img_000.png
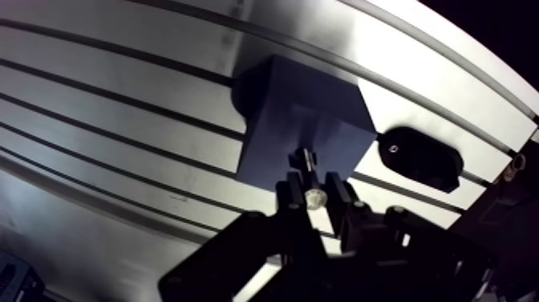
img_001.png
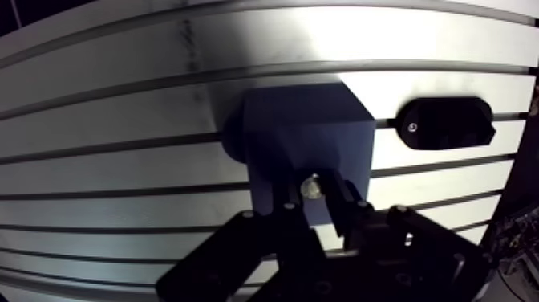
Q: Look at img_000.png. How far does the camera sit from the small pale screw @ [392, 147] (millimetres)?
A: 261mm
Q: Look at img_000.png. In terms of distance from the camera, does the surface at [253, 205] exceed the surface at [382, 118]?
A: yes
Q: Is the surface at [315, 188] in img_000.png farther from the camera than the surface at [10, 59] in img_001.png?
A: no
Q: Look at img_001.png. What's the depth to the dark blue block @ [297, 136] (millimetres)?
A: 169mm
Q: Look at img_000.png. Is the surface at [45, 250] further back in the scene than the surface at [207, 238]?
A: yes
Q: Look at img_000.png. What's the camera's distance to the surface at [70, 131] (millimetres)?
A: 299mm
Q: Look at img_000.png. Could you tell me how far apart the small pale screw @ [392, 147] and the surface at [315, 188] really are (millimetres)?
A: 133mm
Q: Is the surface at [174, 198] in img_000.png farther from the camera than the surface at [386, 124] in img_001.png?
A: yes
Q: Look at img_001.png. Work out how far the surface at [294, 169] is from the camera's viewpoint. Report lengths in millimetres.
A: 178mm
